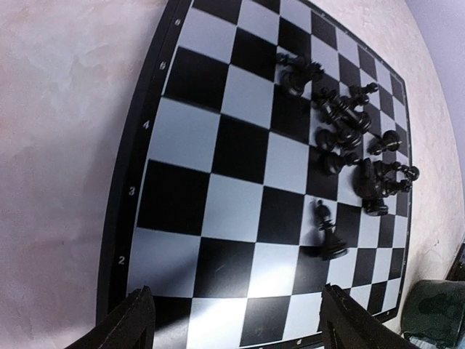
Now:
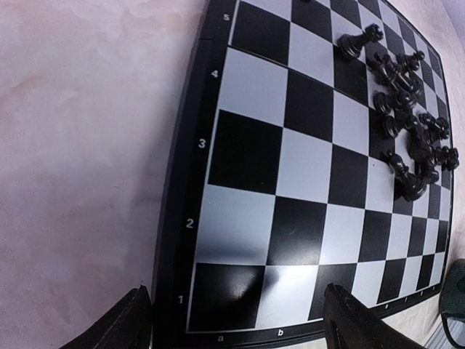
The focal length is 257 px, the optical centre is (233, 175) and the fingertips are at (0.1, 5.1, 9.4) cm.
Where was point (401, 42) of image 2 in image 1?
[358, 72]
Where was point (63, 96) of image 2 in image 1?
[21, 143]
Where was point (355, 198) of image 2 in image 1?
[288, 235]
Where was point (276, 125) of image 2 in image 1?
[204, 171]
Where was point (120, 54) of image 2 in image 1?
[69, 104]
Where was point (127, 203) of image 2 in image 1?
[75, 240]
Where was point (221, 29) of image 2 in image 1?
[157, 78]
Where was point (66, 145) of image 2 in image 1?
[24, 187]
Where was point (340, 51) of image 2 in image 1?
[281, 90]
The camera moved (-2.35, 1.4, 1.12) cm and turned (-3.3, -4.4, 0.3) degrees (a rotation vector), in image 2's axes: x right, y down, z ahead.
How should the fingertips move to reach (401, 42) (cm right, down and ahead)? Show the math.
Same point in image 1: (358, 72)
Lens distortion: too large to triangulate
Depth ~ 17.6 cm
Right of the camera ~ 15.2 cm
Down from the camera ~ -12.0 cm
From the fingertips = (right, down, depth) - fingertips = (15.2, -12.0, 17.6) - (0.1, 5.1, 9.4) = (15.1, -17.1, 8.2) cm
Is that point where the fingertips would close? no
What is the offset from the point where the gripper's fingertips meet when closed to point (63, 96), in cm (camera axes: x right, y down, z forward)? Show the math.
Same point in image 1: (21, 143)
Lens distortion: too large to triangulate
Depth ~ 9.3 cm
Right of the camera ~ -7.6 cm
Down from the camera ~ -3.5 cm
From the fingertips = (right, down, depth) - fingertips = (-7.6, -3.5, 9.3) - (0.1, 5.1, 9.4) = (-7.7, -8.6, -0.1) cm
Is that point where the fingertips would close? no
